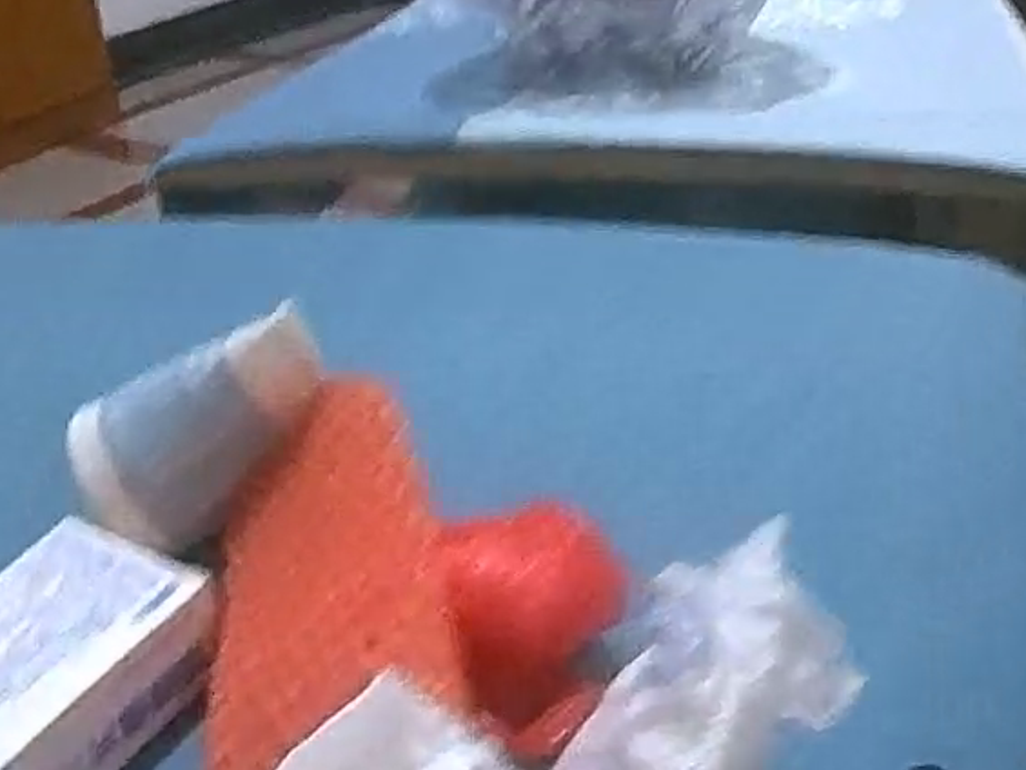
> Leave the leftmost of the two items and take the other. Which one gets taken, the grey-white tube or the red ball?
the red ball
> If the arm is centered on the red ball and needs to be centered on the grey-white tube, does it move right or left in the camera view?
left
